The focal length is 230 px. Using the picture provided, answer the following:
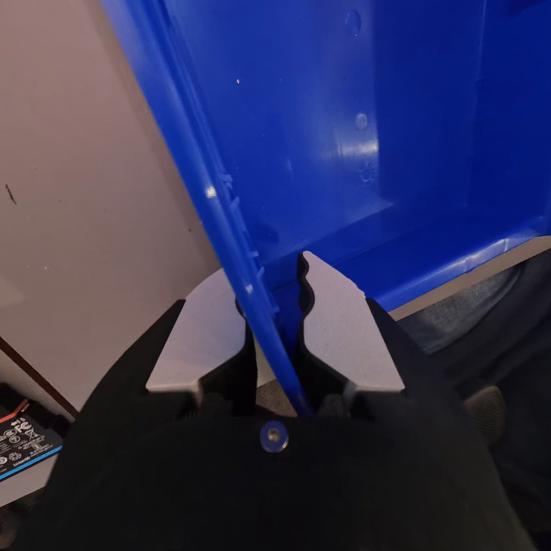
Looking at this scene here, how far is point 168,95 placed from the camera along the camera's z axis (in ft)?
0.138

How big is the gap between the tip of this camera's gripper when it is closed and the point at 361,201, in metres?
0.074

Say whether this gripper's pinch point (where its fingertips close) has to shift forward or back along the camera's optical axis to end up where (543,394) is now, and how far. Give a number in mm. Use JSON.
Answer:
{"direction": "forward", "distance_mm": 128}

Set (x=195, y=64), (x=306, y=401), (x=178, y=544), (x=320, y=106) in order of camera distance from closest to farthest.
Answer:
1. (x=178, y=544)
2. (x=306, y=401)
3. (x=195, y=64)
4. (x=320, y=106)

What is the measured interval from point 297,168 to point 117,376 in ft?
0.432

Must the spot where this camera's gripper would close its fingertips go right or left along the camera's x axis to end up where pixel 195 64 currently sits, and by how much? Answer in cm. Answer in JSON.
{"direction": "left", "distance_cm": 3.7}

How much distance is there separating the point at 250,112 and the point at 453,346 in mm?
362

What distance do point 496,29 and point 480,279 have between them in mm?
212

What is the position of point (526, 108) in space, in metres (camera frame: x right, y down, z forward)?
(0.153, -0.102, 0.141)

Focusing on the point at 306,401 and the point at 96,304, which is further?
the point at 96,304

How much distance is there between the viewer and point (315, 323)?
0.081 metres

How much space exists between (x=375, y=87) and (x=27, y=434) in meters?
0.306

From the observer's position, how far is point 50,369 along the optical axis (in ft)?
0.458

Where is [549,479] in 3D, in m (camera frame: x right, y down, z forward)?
(0.297, 0.221, 0.251)

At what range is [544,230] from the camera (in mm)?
157

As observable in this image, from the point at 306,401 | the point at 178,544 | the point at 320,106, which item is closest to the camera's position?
the point at 178,544

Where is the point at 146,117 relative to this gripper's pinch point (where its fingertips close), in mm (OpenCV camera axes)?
(-62, -65, -32)

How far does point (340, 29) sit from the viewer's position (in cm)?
11.8

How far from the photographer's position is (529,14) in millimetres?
125

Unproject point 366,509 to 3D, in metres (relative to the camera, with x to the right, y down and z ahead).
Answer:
(0.016, 0.040, 0.040)

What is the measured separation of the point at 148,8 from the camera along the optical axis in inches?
1.87

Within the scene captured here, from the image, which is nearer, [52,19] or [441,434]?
[441,434]

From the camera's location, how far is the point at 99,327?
14.0 cm

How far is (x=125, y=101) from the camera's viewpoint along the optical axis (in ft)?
0.349

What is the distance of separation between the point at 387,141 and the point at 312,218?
0.221 feet

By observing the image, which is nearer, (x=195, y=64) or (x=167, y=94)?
(x=167, y=94)

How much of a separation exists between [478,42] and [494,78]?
0.078ft
